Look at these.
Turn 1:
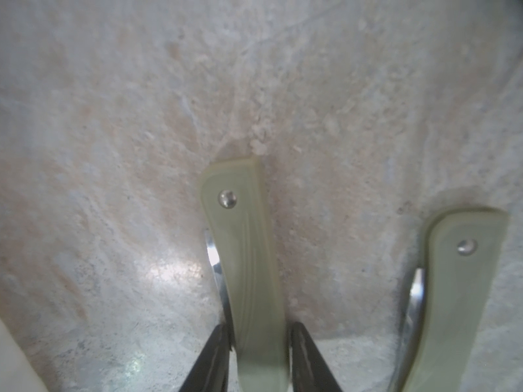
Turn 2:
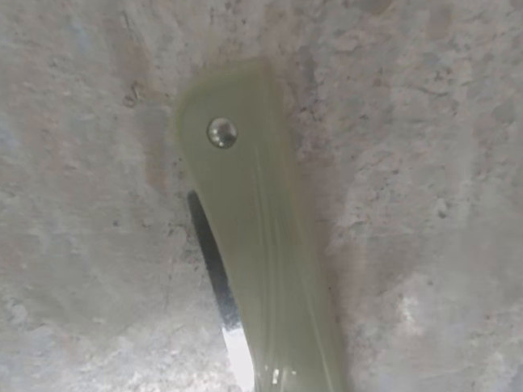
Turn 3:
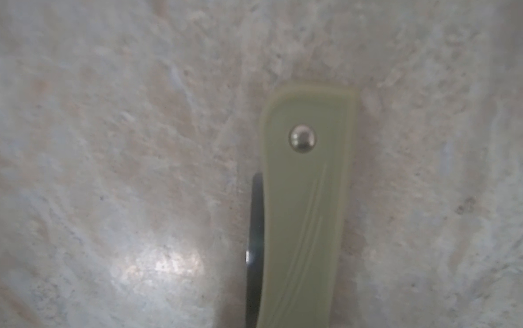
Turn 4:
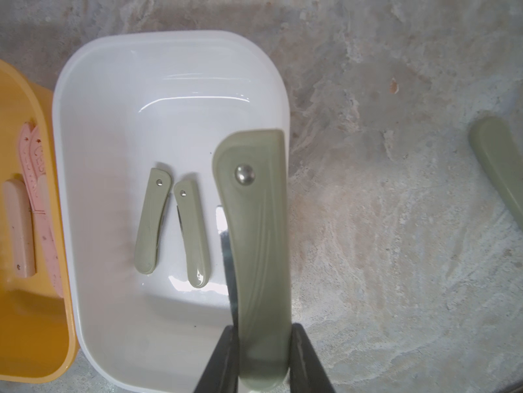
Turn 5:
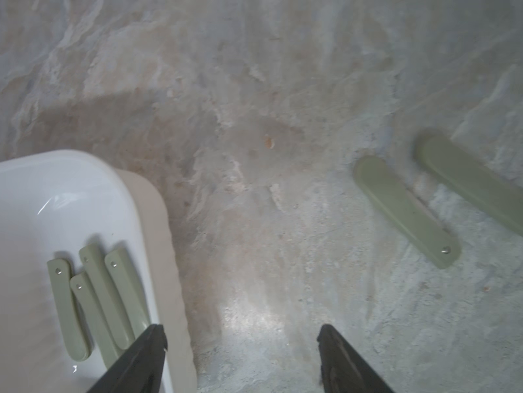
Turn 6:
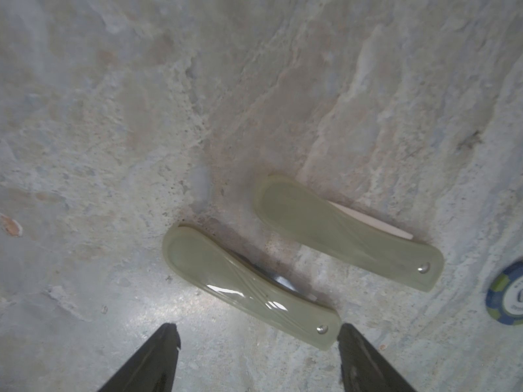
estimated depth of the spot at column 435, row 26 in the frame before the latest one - 18 centimeters
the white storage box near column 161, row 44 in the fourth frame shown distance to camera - 15 centimeters
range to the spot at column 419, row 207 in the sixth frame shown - 11 centimeters
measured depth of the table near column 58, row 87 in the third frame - 8 centimeters
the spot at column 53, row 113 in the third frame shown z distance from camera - 8 centimeters
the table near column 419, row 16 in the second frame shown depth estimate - 11 centimeters
